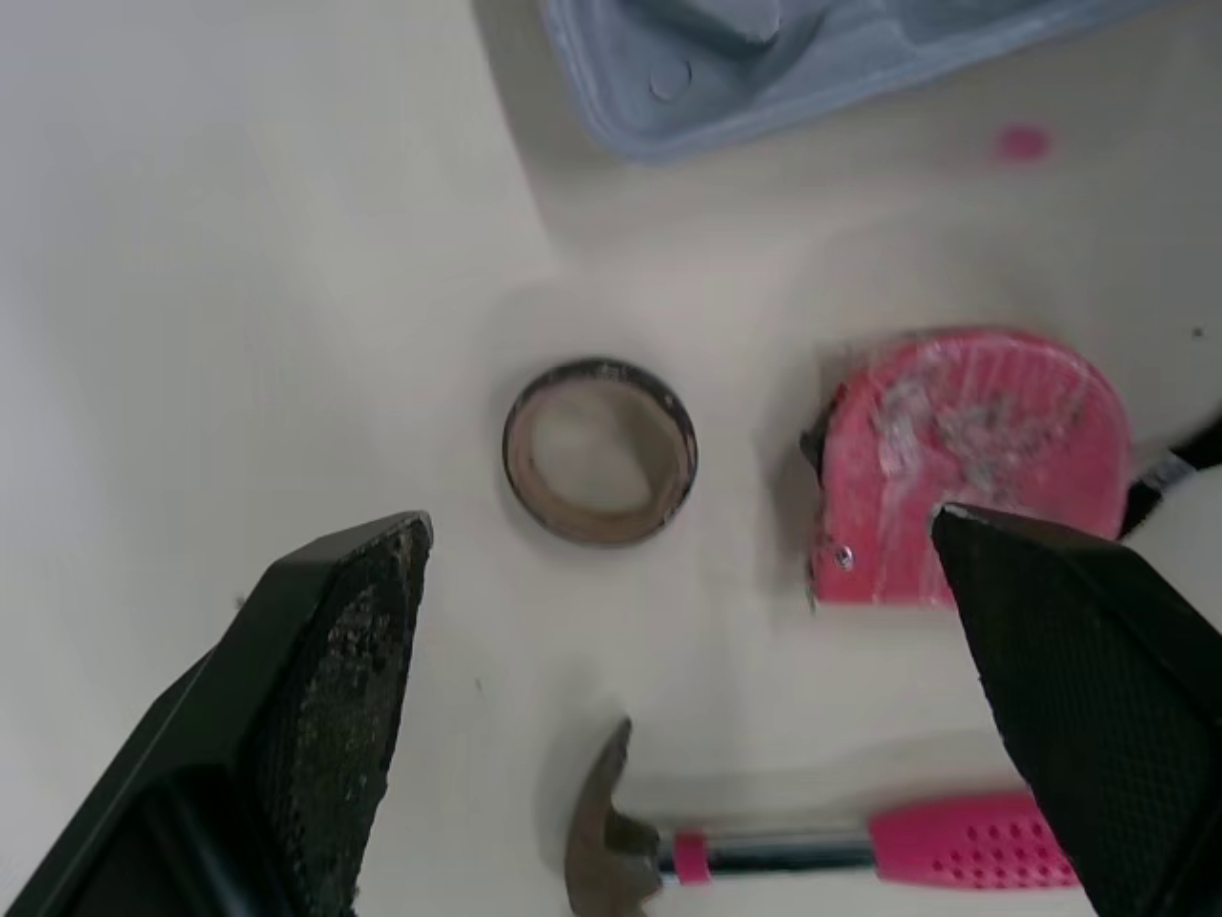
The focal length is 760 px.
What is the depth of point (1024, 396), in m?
0.14
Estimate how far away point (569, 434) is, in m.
0.16
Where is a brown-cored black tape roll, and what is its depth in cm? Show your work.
Location: (579, 524)
Edges: (531, 383), (669, 520)
Apparent span = sqrt((669 - 531)^2 + (520 - 383)^2) = 194 px
Real span: about 4.1 cm
Depth = focal length * real span / apparent span = 760 * 4.1 / 194 = 16.1 cm
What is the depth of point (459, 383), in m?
0.16
